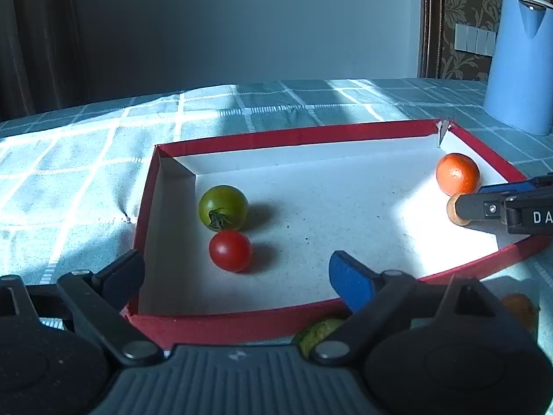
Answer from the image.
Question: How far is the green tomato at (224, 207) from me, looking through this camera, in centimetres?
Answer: Roughly 21.5 cm.

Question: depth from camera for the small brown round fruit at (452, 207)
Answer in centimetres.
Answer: Close to 21.3 cm.

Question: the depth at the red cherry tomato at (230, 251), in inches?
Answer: Depth: 7.5 in.

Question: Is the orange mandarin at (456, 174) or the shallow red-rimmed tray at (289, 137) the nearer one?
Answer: The orange mandarin is nearer the lens.

